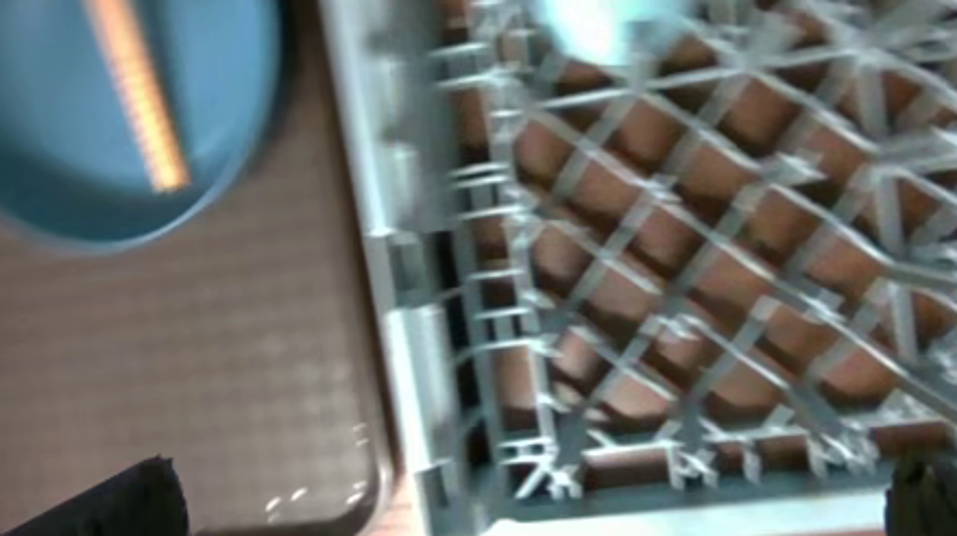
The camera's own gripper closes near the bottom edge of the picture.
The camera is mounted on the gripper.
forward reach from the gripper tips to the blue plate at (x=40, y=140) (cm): 32
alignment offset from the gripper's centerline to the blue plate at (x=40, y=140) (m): 0.28 to the left and 0.03 down
